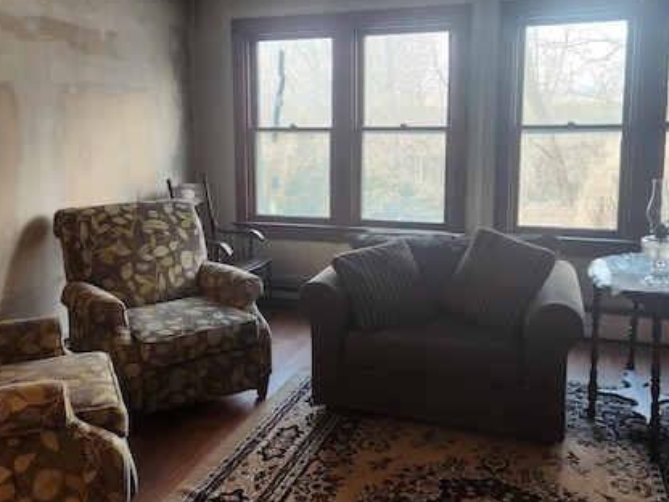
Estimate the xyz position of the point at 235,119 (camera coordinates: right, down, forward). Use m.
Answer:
(-0.78, -1.03, 5.21)

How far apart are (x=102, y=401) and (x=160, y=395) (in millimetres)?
819

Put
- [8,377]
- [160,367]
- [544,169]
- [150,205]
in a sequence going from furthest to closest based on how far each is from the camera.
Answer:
1. [544,169]
2. [150,205]
3. [160,367]
4. [8,377]

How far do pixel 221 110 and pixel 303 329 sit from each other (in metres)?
1.85

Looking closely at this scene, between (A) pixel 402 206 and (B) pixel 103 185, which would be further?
(A) pixel 402 206

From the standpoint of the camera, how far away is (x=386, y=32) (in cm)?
482

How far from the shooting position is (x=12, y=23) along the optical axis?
339 cm

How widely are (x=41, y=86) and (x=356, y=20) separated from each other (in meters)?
2.27

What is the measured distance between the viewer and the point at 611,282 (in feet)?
9.84

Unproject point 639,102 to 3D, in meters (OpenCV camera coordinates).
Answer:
(1.92, -0.94, 4.37)

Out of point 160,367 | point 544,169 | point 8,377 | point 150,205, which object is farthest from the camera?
point 544,169

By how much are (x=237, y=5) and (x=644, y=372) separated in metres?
3.72

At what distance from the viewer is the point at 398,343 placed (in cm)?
315

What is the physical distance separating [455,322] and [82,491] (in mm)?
1861

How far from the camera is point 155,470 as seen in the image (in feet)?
9.21

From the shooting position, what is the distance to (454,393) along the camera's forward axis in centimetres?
311

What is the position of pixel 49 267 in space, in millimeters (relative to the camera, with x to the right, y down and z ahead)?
(-1657, 98, 3794)

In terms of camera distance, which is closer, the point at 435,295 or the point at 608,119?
the point at 435,295

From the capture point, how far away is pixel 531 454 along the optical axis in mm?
2962

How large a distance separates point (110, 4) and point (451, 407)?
126 inches

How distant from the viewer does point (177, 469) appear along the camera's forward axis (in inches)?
111

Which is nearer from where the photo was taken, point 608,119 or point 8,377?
point 8,377

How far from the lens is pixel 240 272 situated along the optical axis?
3698 millimetres
